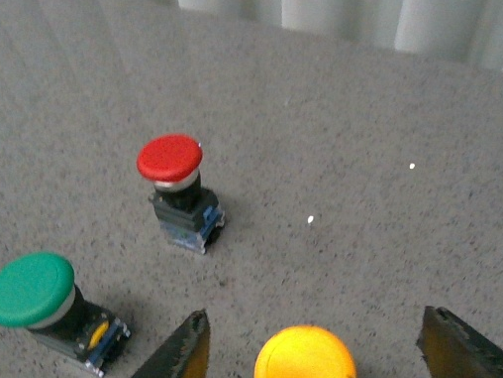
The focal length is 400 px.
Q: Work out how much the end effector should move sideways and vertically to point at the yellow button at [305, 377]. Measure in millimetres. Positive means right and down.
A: (+5, +50)
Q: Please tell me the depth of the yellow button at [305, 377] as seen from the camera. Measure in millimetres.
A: 146
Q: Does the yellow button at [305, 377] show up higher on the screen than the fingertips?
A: no
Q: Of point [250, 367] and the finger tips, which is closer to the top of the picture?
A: the finger tips
